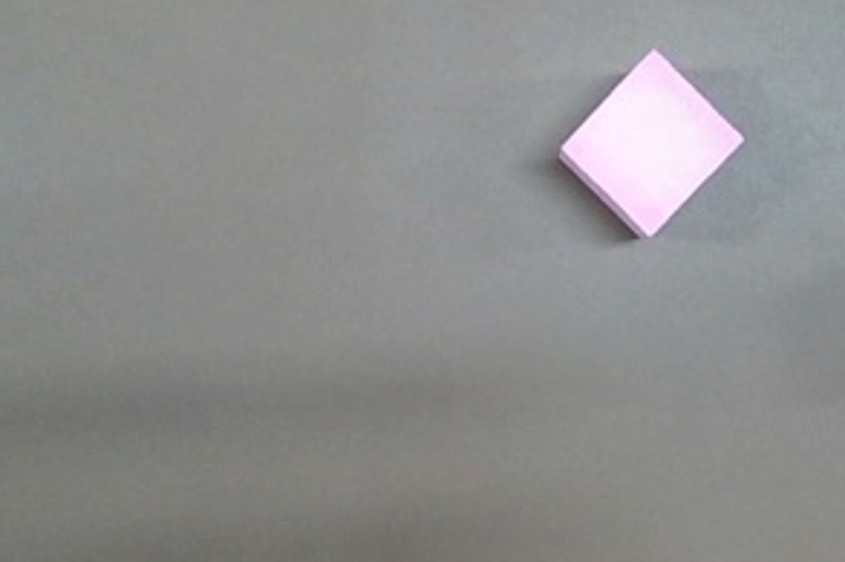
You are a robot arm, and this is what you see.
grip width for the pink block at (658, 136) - 6.5 cm
